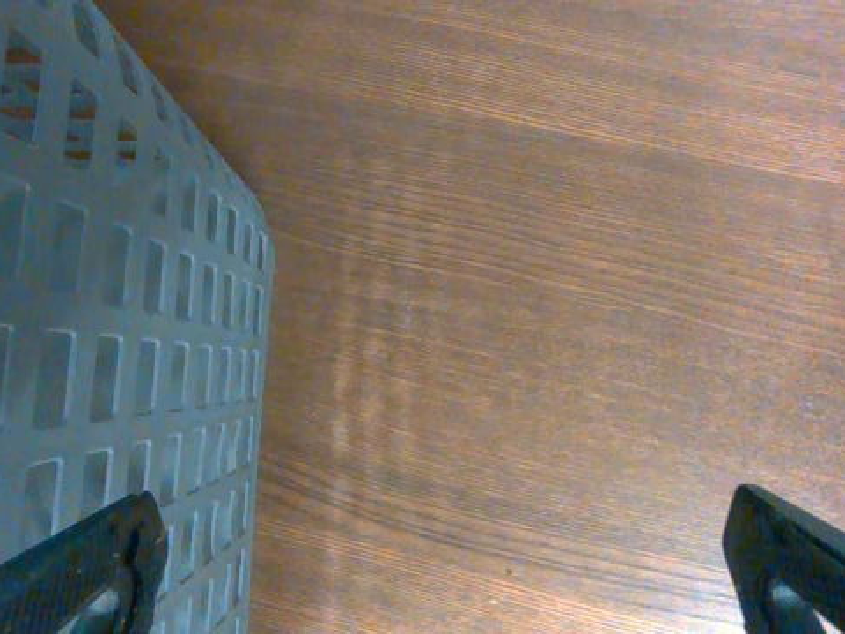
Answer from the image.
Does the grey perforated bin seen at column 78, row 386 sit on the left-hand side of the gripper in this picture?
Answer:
yes
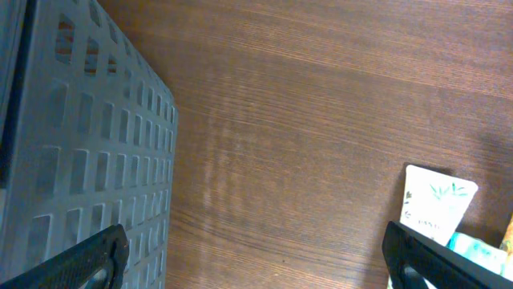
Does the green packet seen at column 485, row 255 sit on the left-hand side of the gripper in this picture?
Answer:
no
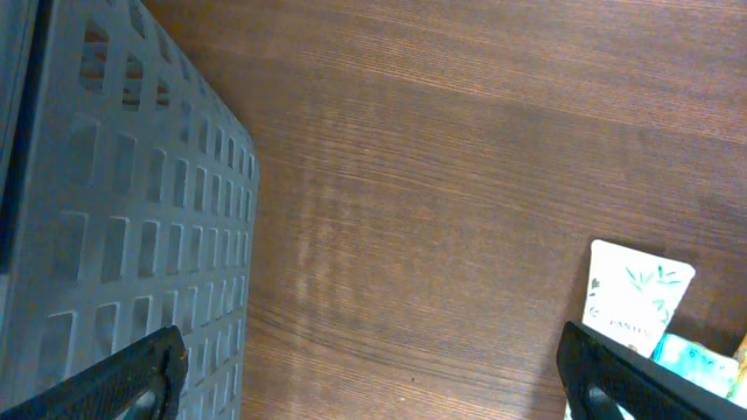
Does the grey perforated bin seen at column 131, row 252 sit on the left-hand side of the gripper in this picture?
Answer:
yes
